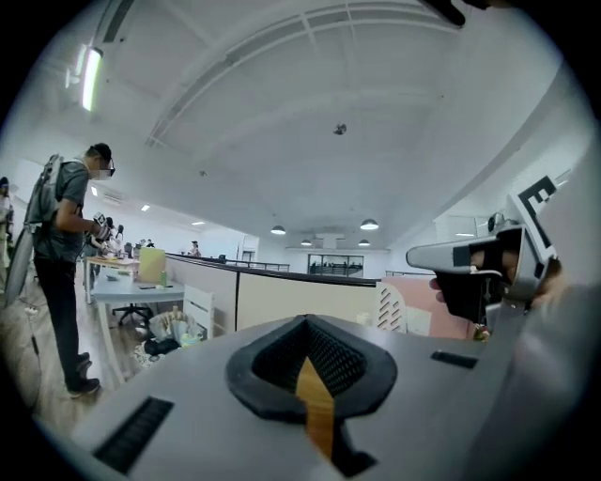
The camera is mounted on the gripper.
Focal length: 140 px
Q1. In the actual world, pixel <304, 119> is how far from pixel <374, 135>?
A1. ~4.5 feet

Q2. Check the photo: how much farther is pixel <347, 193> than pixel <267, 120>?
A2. ~7.5 feet

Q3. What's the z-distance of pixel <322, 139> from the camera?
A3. ~8.1 feet

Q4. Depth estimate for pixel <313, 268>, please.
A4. ~25.8 feet

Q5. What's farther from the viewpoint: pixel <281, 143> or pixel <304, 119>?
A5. Pixel <281, 143>

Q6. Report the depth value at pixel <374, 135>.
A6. ~7.2 feet

